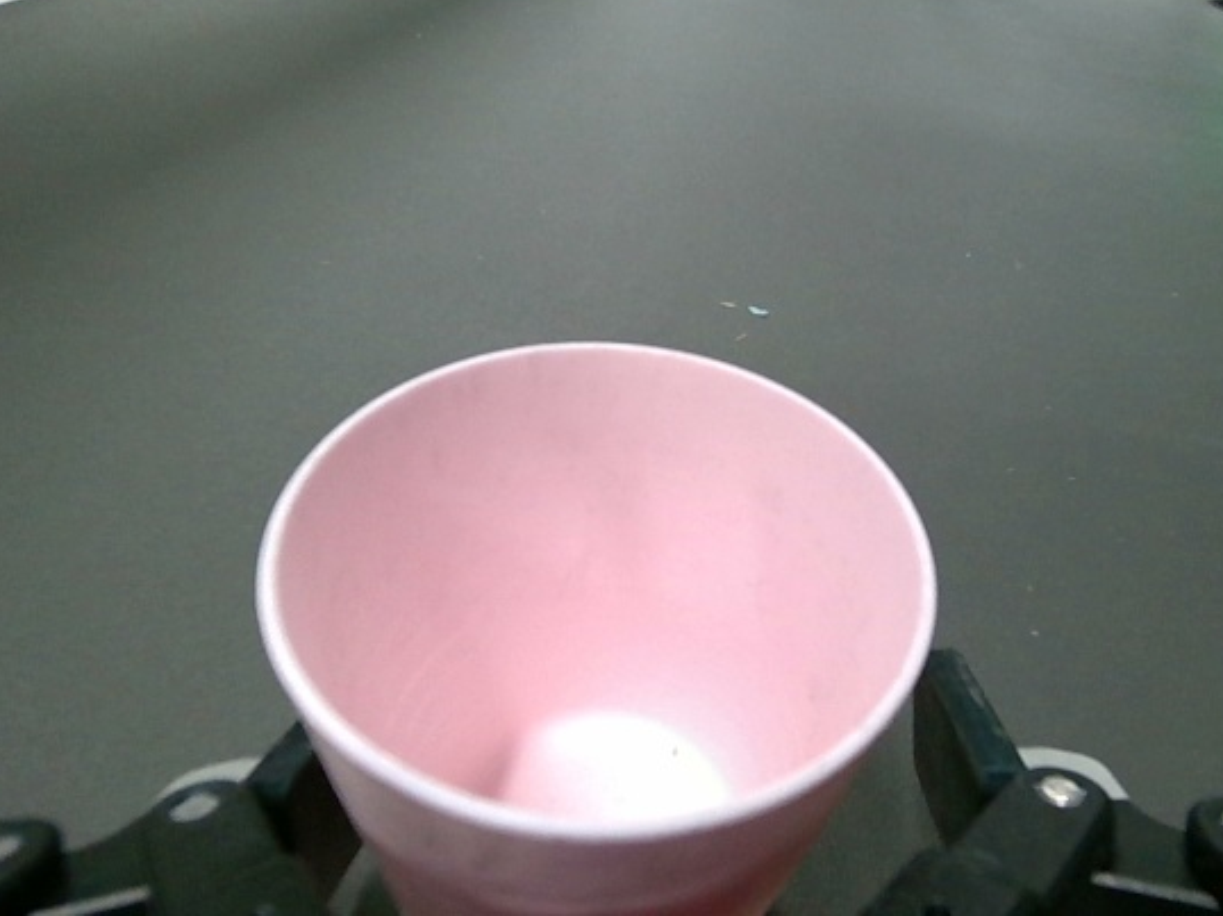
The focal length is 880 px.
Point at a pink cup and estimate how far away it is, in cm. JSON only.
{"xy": [598, 596], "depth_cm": 15.3}
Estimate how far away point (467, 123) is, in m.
0.42
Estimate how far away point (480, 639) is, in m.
0.14
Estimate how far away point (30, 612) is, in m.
0.18
